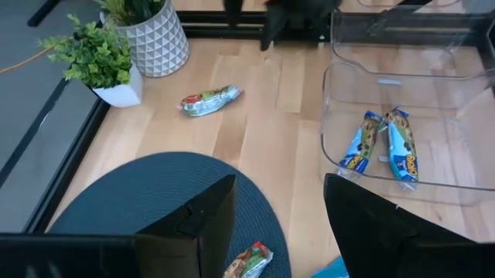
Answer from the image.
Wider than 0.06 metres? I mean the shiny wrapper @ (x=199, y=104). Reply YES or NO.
NO
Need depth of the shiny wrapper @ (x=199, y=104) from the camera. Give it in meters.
The shiny wrapper @ (x=199, y=104) sits about 0.464 metres away.
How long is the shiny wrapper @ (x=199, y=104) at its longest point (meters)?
I make the shiny wrapper @ (x=199, y=104) about 0.115 metres.
